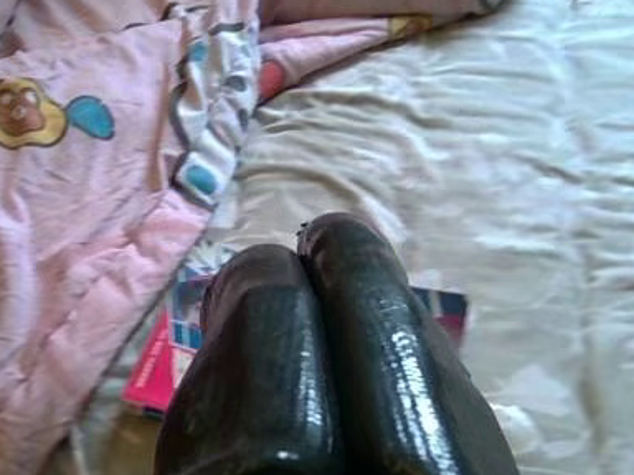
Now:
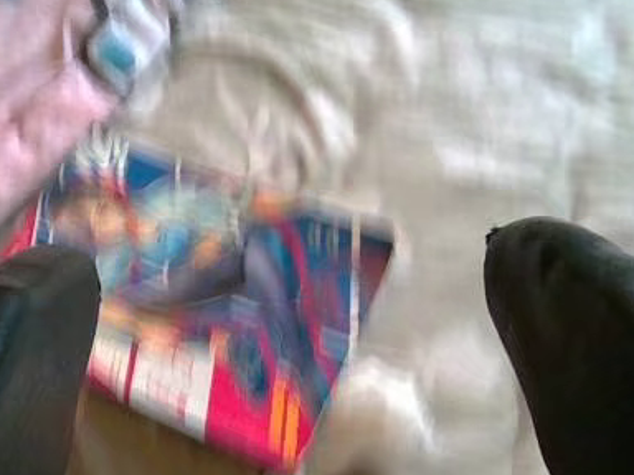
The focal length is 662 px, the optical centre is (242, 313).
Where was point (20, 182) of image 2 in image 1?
[151, 288]
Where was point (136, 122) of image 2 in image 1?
[223, 235]
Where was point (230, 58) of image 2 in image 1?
[289, 177]
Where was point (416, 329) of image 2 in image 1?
[496, 372]
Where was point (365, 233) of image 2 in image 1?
[443, 301]
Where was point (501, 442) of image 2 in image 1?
[585, 451]
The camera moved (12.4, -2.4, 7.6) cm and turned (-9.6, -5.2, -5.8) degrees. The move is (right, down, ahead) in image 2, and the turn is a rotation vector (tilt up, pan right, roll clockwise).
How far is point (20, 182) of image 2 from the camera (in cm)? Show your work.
Match in image 1: (151, 288)
Lens distortion: small
Corrected for the turn = (151, 288) rotated by (9.6, 5.2, 5.8) degrees = (219, 170)
Disparity in x = 219 - 20 = 199 px
Pixels from centre = 219 - 242 = -23 px
Depth = (focal length × move right - pixels from centre × move ahead) / disparity = (662 × 12.4 - (-23) × 7.6) / 199 = (8208.8 - (-174.8)) / 199 = 8383.6 / 199 = 42.1 cm
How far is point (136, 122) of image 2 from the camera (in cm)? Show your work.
Match in image 1: (223, 235)
Lens distortion: small
Corrected for the turn = (223, 235) rotated by (9.6, 5.2, 5.8) degrees = (298, 120)
Disparity in x = 298 - 136 = 162 px
Pixels from centre = 298 - 242 = 56 px
Depth = (focal length × move right - pixels from centre × move ahead) / disparity = (662 × 12.4 - 56 × 7.6) / 162 = (8208.8 - 425.6) / 162 = 7783.2 / 162 = 48.0 cm
